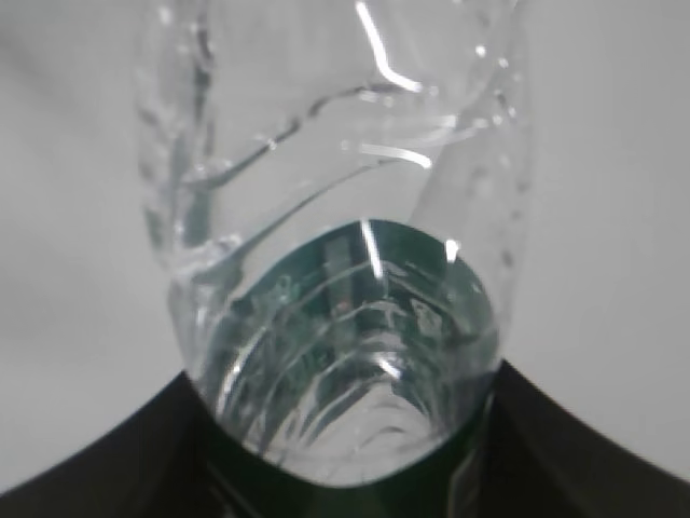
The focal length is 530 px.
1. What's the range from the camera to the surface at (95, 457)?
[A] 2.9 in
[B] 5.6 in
[A] 2.9 in
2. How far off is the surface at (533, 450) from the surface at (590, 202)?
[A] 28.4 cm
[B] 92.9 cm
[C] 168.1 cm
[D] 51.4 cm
[A] 28.4 cm
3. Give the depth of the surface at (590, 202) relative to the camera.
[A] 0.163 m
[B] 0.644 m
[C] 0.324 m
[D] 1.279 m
[C] 0.324 m
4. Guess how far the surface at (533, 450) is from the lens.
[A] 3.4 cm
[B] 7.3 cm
[B] 7.3 cm
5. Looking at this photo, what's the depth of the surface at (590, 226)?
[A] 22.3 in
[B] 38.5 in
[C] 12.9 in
[C] 12.9 in
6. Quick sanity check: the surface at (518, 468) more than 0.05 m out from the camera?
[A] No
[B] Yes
[B] Yes
